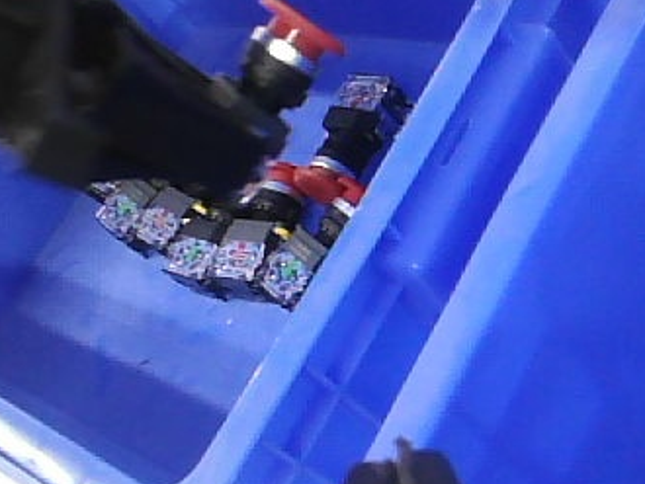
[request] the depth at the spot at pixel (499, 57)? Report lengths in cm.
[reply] 33.3
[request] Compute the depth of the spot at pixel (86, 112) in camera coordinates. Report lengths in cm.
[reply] 31.5
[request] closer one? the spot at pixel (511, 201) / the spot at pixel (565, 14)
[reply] spot at pixel (511, 201)
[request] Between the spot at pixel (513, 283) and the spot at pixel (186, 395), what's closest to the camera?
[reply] spot at pixel (513, 283)
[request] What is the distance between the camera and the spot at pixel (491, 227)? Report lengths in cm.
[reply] 28.0
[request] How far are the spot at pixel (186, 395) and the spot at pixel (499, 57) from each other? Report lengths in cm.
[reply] 28.8
